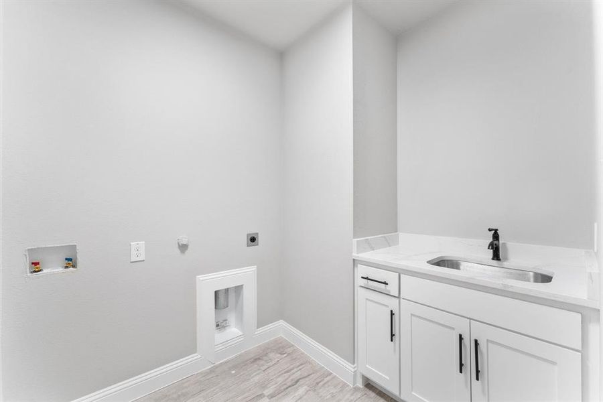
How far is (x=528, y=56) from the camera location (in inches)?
63.1

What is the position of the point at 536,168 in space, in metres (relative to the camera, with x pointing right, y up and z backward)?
(1.41, 0.20, -1.58)

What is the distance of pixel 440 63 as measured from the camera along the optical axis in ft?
6.57

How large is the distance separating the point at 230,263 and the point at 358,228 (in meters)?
1.08

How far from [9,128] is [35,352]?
1193mm

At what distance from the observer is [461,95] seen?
1892mm

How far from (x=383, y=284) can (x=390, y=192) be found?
32.3 inches

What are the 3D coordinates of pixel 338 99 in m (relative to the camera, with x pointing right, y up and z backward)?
(0.28, 0.76, -1.97)

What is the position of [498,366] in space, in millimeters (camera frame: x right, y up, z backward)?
(922, -775, -1227)

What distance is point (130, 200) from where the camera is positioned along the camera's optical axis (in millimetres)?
1722

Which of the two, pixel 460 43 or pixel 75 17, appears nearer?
pixel 75 17

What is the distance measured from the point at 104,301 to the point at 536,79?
2.95 m

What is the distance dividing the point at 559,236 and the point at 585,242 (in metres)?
0.10

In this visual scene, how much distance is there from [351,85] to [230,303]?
2053 mm

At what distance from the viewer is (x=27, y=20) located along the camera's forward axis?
140 cm

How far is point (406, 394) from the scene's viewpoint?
5.14 feet

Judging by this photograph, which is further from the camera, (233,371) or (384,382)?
(233,371)

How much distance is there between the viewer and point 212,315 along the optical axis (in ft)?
6.72

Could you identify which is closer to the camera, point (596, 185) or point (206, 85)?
point (596, 185)

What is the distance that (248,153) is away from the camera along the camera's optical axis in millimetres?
2293

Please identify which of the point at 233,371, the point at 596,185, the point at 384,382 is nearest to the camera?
the point at 596,185

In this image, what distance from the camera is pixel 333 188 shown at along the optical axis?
201cm

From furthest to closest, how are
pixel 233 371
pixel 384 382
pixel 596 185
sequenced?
1. pixel 233 371
2. pixel 384 382
3. pixel 596 185
